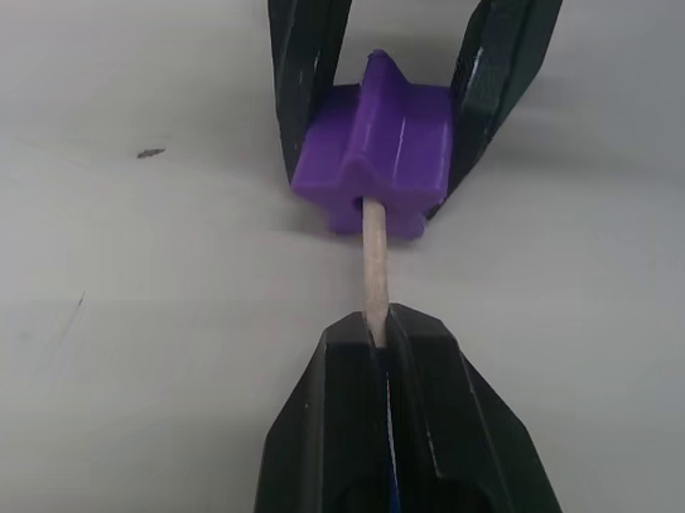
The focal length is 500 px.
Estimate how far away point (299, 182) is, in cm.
11.3
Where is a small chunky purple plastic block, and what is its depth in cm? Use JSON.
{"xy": [379, 138], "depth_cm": 10.8}
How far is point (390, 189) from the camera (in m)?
0.11
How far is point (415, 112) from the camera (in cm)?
11.5
